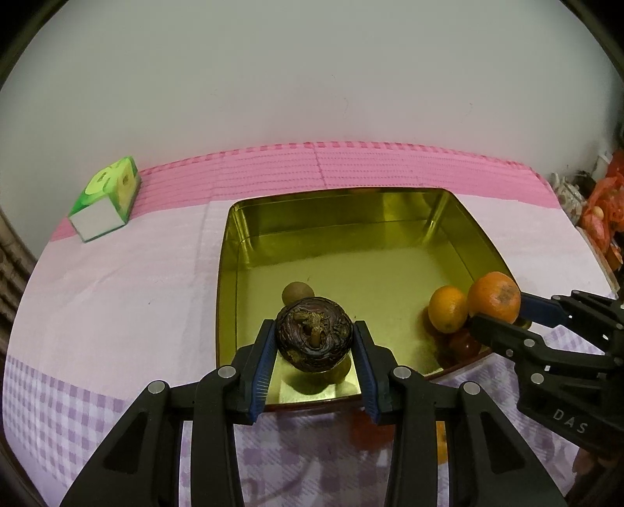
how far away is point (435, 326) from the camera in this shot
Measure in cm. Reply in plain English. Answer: Its depth is about 17.5 centimeters.
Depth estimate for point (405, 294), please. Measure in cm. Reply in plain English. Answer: That's 20.7 centimeters.
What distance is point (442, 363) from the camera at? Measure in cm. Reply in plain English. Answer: That's 16.5 centimeters.
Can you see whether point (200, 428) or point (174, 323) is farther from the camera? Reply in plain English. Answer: It's point (174, 323).
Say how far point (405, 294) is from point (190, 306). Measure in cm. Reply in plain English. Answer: It comes to 19.8 centimeters.
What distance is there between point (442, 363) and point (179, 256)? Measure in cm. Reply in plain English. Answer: Close to 27.7 centimeters.
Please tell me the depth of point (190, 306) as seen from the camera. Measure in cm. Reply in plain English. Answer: Approximately 19.8 centimeters.
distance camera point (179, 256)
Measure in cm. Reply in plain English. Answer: The depth is 23.5 centimeters.
